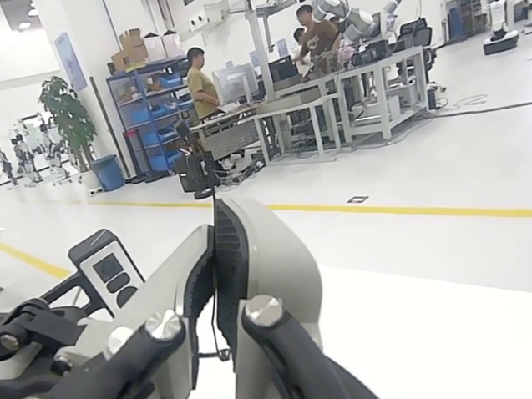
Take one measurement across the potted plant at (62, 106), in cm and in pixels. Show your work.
Actual span: about 129.3 cm
Endpoints: (47, 79), (92, 157)
Span in the image = sqrt((92 - 47)^2 + (157 - 79)^2) = 90 px
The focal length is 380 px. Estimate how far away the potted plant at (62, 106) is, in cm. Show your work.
Distance from the camera = focal length * actual span / span in the image = 380 * 129.3 / 90 = 545.9 cm
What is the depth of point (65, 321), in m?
0.17
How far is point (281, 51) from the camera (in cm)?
450.7
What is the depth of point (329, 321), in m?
0.56
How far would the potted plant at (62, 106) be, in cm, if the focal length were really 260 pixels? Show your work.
Distance from the camera = focal length * actual span / span in the image = 260 * 129.3 / 90 = 373.5 cm
